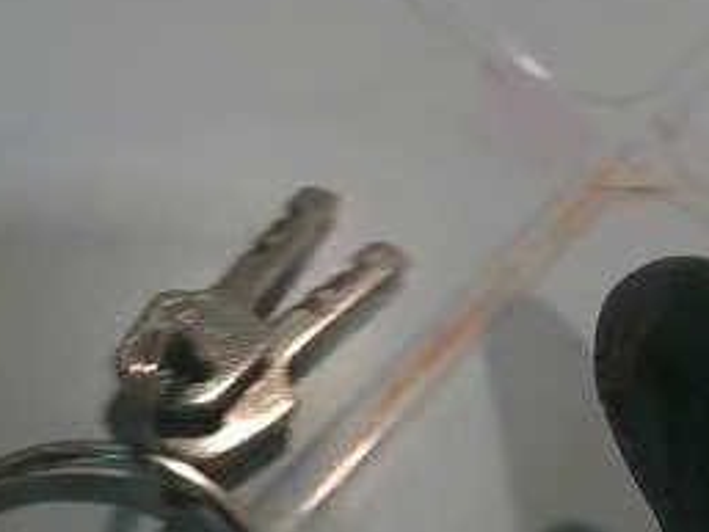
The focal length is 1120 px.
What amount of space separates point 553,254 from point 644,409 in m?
0.04

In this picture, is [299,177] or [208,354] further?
[299,177]

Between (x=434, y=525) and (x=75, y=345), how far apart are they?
43 millimetres

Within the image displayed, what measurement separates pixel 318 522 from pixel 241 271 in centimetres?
3.2

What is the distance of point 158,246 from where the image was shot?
0.13m

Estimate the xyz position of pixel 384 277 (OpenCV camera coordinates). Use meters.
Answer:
(0.003, 0.001, 0.135)

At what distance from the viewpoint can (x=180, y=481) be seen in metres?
0.11

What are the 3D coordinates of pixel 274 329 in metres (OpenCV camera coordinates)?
(-0.009, 0.007, 0.127)

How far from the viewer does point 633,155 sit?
157 millimetres

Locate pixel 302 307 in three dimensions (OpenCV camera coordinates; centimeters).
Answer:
(-0.6, 0.5, 13.0)

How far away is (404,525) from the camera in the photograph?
11.6cm

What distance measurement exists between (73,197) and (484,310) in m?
0.05

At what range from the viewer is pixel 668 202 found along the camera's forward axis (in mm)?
152

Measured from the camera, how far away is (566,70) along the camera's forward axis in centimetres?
16.7

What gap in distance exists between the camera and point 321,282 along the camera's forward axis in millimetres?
134

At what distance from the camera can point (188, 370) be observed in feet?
0.39

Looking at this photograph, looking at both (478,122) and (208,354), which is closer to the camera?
(208,354)

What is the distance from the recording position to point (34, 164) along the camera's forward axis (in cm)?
13.9

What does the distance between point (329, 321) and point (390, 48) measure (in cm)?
5.2
